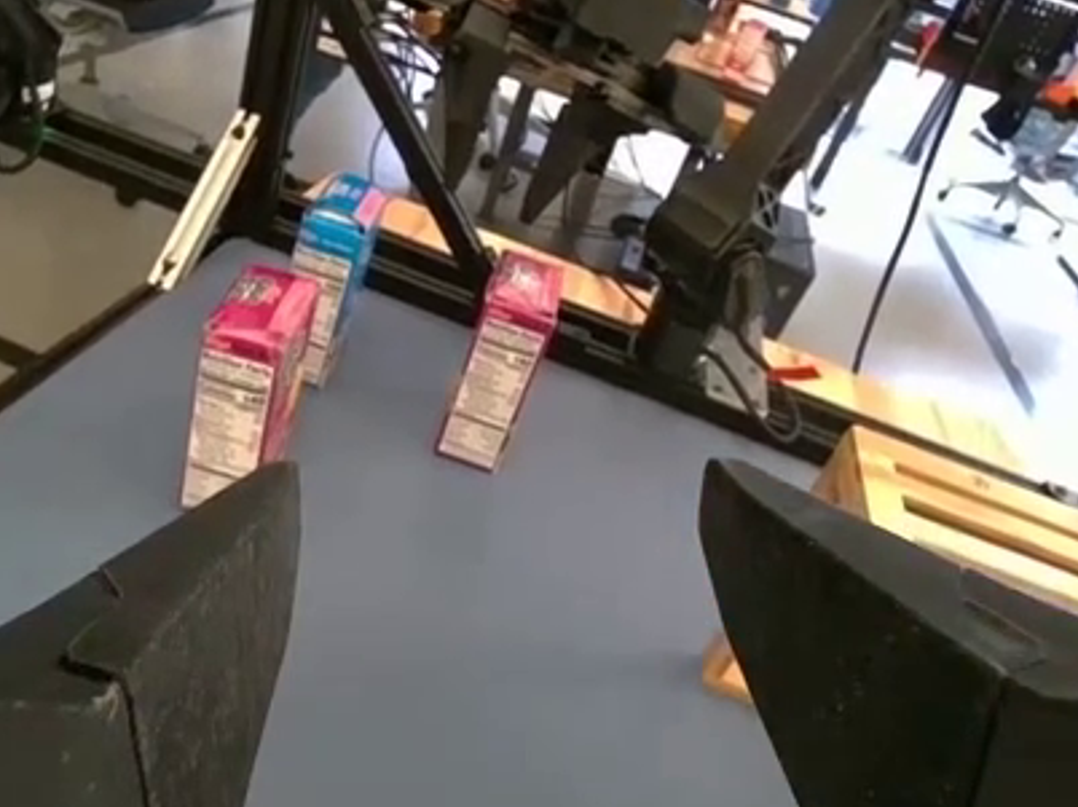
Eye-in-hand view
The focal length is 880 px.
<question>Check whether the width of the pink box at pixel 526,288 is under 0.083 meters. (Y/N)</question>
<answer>Y</answer>
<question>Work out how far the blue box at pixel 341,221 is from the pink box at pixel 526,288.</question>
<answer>Roughly 0.12 meters in a straight line.</answer>
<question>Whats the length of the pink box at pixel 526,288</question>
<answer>0.13 meters, roughly.</answer>
